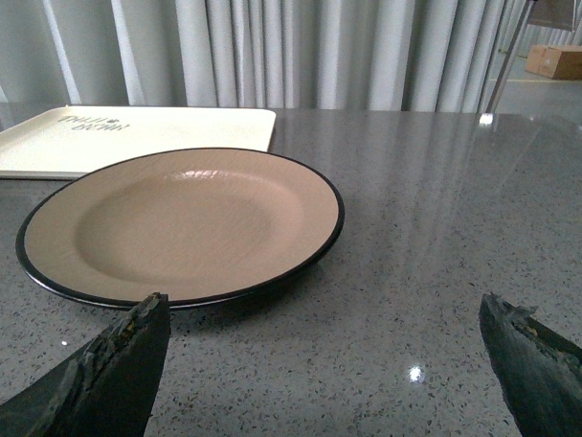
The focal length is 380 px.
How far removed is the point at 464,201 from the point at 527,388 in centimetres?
34.4

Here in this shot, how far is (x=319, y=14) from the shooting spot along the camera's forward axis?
0.644 m

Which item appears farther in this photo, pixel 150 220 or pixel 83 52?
pixel 83 52

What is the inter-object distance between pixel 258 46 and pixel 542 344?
0.664 meters

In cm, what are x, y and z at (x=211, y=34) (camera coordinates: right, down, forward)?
(-13.6, -31.4, 64.5)

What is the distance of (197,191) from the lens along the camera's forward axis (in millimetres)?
350

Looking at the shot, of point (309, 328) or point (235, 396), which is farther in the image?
point (309, 328)

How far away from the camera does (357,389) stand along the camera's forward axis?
20.3cm

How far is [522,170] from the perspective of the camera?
47.2 cm

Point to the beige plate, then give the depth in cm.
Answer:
[181, 225], 31.2 cm

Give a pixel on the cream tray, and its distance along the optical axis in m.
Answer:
(123, 139), 0.545 m

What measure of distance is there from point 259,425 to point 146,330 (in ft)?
0.418

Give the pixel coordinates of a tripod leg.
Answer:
(510, 47)

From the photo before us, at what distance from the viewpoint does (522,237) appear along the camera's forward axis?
1.111ft

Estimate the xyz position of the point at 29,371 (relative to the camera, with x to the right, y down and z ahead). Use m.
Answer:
(-0.147, 0.086, 0.210)

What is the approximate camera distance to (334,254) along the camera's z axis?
31.0 cm

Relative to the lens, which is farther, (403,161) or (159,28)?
(159,28)

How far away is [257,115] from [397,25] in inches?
10.96

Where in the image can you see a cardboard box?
(558, 60)

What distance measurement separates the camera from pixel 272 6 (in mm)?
614

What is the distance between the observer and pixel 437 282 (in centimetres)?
28.2
